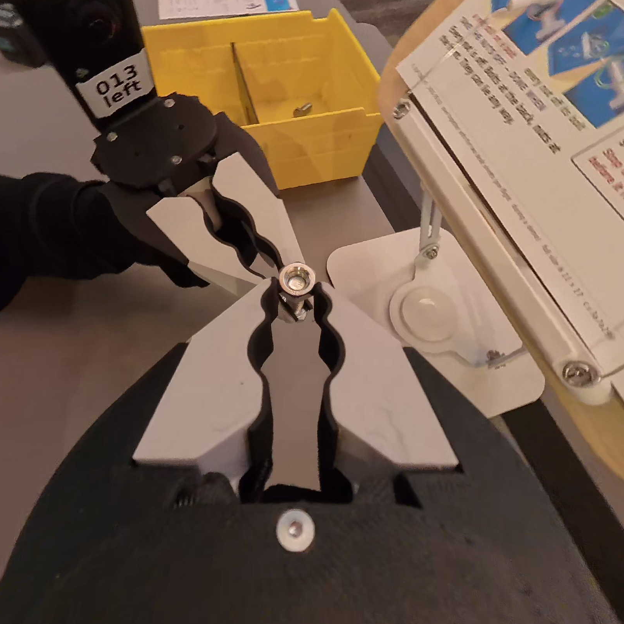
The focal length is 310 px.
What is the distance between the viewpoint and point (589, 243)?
16.2 centimetres

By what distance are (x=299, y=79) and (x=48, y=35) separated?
0.442m

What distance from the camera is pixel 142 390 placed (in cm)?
7.6

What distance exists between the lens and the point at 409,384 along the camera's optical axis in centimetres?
8.3

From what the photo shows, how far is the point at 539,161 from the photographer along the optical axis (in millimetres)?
180

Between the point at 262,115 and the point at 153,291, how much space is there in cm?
32.8

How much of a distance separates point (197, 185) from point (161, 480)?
18.1 cm

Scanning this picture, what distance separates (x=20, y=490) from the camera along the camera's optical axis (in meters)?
0.252

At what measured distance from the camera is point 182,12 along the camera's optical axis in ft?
2.041

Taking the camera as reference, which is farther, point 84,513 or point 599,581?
point 599,581

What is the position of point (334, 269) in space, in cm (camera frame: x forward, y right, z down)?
(36.8, 2.3, -5.0)

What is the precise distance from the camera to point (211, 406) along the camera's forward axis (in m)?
0.073

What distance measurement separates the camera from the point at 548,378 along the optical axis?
0.169m

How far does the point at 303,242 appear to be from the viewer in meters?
0.385

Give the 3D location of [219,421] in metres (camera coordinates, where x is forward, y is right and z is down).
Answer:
(0.070, -0.021, 0.025)

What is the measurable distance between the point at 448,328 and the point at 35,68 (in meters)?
0.763

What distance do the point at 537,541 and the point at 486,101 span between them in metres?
0.234

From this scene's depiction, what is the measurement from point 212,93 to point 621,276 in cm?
52.2

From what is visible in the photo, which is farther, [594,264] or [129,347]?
[129,347]

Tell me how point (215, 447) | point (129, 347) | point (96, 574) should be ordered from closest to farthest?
point (96, 574)
point (215, 447)
point (129, 347)

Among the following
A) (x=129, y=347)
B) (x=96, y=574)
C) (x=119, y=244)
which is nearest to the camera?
(x=96, y=574)

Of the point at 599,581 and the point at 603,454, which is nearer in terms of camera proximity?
the point at 603,454

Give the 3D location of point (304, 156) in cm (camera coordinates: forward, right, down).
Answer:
(37.3, -1.2, -18.5)
